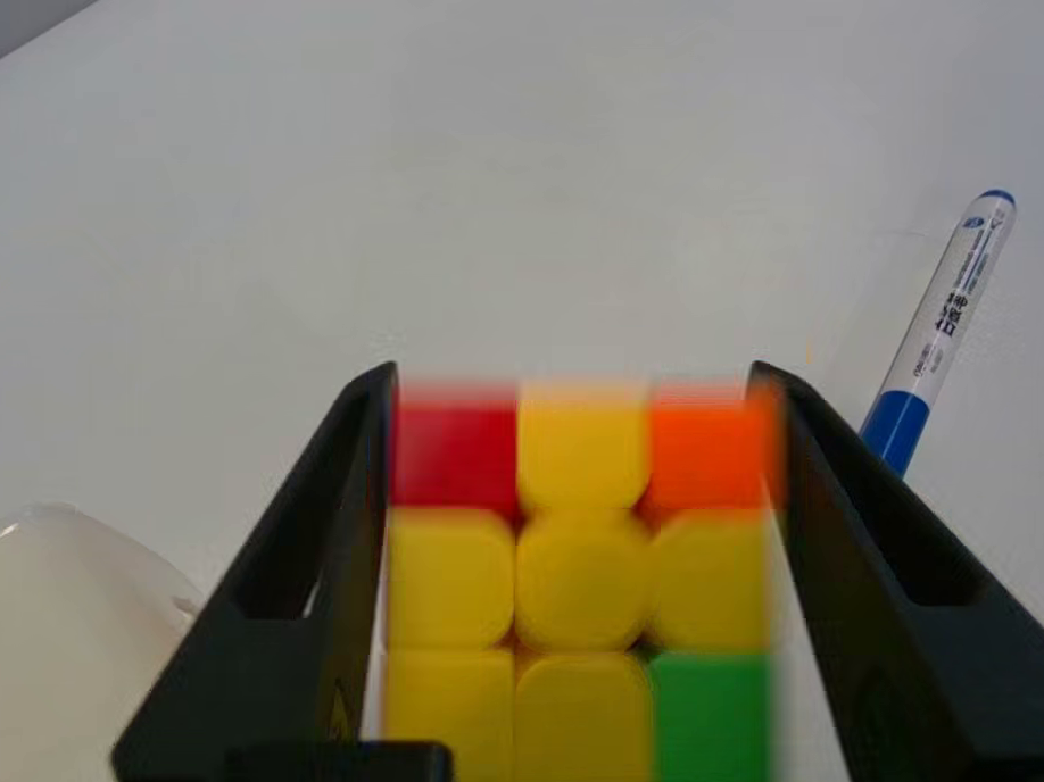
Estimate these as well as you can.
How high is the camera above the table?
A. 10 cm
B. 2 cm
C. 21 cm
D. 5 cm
C. 21 cm

